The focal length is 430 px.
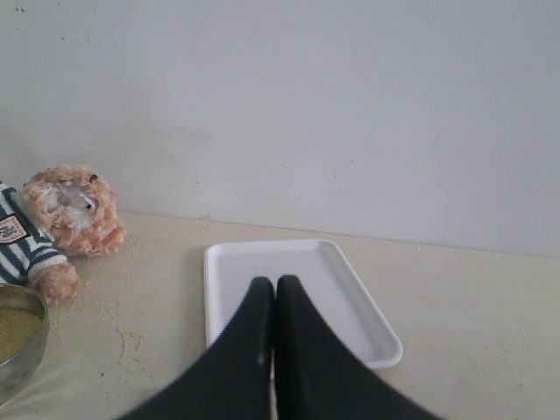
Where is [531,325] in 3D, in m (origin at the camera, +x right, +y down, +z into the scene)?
(0.296, 0.156, 0.509)

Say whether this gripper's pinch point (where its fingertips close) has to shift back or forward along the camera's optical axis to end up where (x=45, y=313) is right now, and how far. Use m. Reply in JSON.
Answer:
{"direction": "forward", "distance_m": 0.262}

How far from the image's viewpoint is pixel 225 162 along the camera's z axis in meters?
0.681

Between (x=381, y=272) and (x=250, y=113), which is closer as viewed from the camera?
(x=381, y=272)

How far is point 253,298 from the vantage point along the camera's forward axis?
100 mm

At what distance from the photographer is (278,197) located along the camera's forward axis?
0.693 meters

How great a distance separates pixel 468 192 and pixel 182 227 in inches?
17.57

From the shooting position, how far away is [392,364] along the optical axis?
1.396 ft

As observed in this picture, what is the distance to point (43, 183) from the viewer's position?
0.542 metres

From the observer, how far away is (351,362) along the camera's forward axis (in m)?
0.076

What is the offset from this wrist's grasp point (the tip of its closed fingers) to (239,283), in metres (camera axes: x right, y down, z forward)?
(-0.049, 0.086, 0.436)

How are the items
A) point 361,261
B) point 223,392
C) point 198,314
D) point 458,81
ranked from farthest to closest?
point 361,261 > point 458,81 > point 198,314 > point 223,392

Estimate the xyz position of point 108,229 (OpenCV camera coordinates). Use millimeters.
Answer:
(-232, 52, 595)

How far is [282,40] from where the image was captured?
59.1 cm

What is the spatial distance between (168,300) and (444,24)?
0.486 meters

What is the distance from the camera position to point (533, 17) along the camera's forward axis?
1.766ft

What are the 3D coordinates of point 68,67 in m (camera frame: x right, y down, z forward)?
(-0.313, -0.186, 0.652)

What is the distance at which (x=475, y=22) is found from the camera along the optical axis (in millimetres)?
549

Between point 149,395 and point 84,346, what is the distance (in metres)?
0.101

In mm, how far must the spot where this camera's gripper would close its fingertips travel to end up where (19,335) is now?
361

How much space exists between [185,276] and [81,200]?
169mm

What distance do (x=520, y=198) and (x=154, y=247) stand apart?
542 mm

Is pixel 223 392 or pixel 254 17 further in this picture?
pixel 254 17

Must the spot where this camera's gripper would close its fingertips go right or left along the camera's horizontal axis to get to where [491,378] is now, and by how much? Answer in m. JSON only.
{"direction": "right", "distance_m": 0.209}

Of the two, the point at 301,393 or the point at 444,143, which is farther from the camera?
the point at 444,143

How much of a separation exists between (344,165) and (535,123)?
0.862 feet

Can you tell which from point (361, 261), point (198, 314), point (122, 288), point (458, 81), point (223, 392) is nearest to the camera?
point (223, 392)
